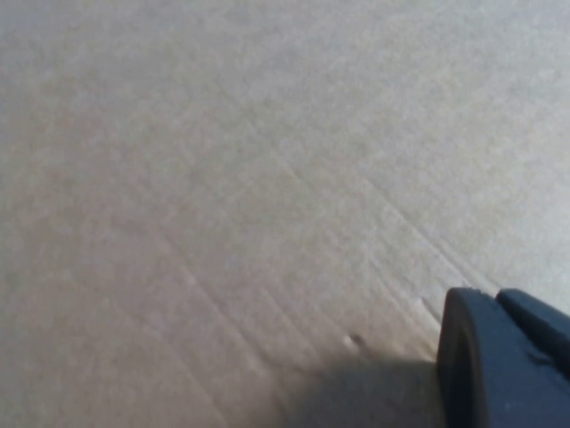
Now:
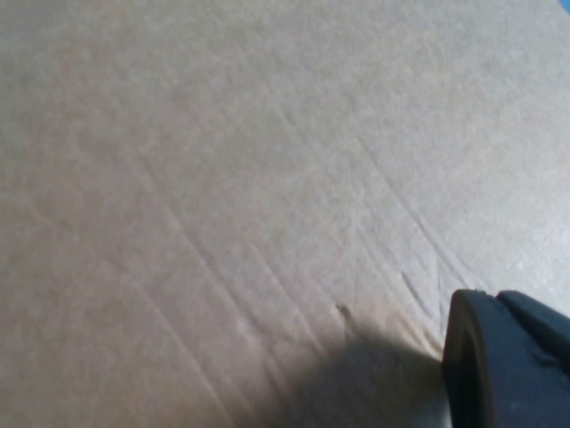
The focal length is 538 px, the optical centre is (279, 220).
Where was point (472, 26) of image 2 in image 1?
[490, 55]
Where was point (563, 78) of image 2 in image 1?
out of view
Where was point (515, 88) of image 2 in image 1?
[546, 105]
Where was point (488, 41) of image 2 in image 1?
[510, 65]
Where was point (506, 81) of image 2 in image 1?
[535, 100]
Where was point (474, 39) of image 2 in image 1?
[494, 67]
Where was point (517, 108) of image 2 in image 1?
[551, 125]
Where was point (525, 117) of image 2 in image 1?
[562, 131]
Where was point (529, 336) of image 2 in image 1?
on the gripper
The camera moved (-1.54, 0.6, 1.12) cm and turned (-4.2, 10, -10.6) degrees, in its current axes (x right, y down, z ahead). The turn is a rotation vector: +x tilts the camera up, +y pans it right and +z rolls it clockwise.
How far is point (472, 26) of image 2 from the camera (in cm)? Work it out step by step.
In image 1: (490, 55)
Lens distortion: small
Without the rotation = (490, 55) rotated by (4.2, -10, 10.6) degrees = (420, 54)
Disparity in x = 420 - 472 = -52 px
Pixels from centre = 420 - 279 = 141 px
Depth = (focal length * move right - pixels from centre * move ahead) / disparity = (538 * (-1.54) - 141 * 1.12) / (-52) = (-828.52 - 157.92) / (-52) = -986.44 / (-52) = 19.0 cm
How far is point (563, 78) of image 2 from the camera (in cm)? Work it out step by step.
In image 1: out of view, so can't triangulate
Depth by eye: about 20.4 cm
